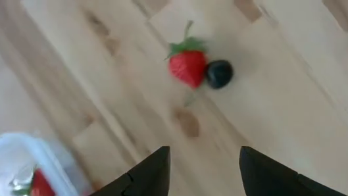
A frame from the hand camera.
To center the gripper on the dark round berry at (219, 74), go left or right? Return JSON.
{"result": "right"}
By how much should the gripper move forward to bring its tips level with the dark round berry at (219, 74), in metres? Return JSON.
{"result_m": 0.082}
